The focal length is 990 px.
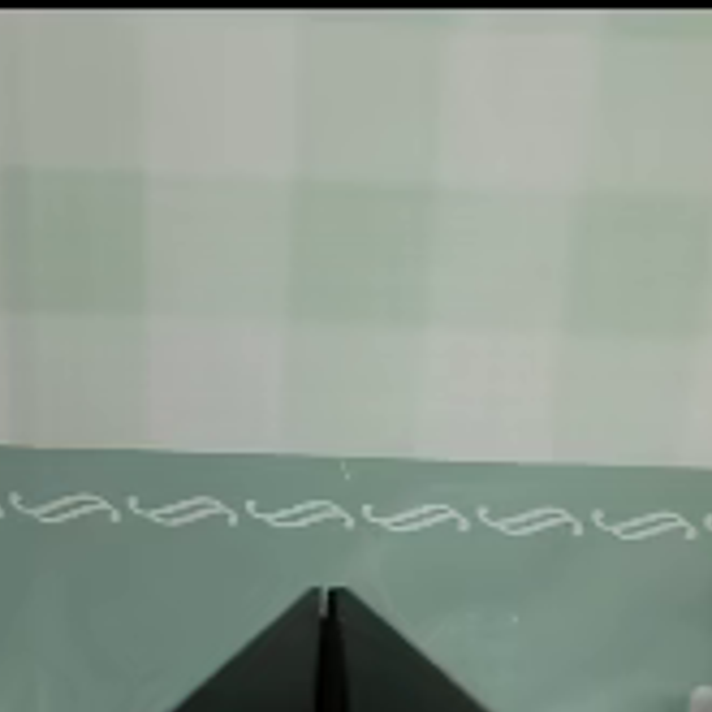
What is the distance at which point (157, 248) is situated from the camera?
0.29 meters

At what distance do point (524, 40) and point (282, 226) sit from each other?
0.08m

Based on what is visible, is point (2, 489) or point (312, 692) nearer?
point (312, 692)

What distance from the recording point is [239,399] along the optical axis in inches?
11.81

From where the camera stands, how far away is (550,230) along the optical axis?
295mm

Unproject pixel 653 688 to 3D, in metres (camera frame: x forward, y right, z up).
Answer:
(0.336, 0.102, -0.114)

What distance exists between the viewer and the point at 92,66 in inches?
10.72

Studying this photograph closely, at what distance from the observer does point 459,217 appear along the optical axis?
0.958ft

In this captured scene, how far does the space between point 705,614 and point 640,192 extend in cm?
14.4

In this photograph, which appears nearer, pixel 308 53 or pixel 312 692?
pixel 312 692

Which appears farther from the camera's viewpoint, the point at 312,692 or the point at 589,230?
the point at 589,230

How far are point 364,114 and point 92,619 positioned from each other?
18.0 cm

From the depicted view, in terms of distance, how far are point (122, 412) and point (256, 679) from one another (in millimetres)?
167

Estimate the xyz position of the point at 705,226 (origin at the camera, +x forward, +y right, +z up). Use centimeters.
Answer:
(29.9, 10.2, 3.8)

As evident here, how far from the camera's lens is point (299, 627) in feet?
0.55

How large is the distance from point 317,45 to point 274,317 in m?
0.08

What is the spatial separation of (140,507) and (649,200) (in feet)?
0.59

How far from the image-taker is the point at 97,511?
1.002 feet

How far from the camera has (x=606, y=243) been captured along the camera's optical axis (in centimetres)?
29.8

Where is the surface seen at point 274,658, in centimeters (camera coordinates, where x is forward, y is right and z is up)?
(15.3, -1.3, -4.8)

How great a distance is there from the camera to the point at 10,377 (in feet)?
0.96
